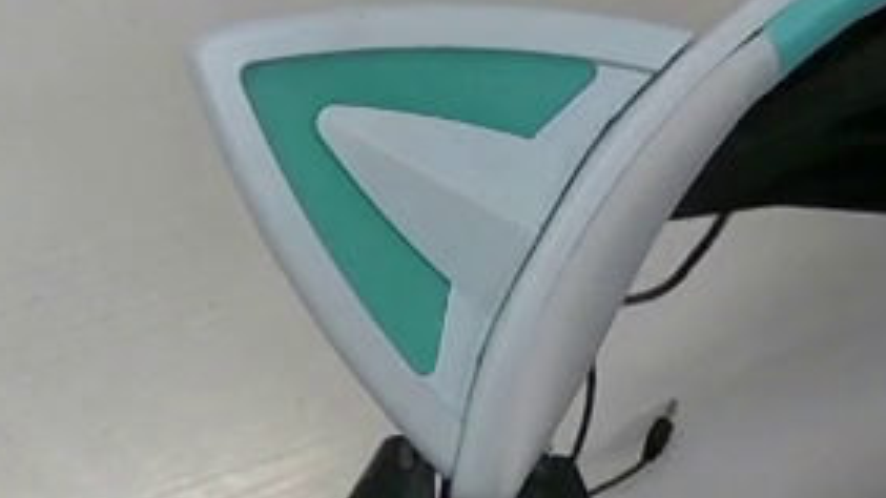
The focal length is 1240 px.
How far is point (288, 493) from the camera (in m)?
0.465
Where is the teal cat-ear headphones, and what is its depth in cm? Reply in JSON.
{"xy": [461, 178], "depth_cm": 12.4}
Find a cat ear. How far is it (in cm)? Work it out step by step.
Location: (405, 146)
Edge pixels: (196, 49), (538, 239)
Size in pixels = √((538 - 196)² + (239 - 49)²) = 391 px
Real size ≈ 4.0 cm
Distance from the camera = focal length × real size / size in pixels = 1240 × 4.0 / 391 = 12.7 cm
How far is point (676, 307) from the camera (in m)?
0.499
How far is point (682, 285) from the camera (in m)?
0.501
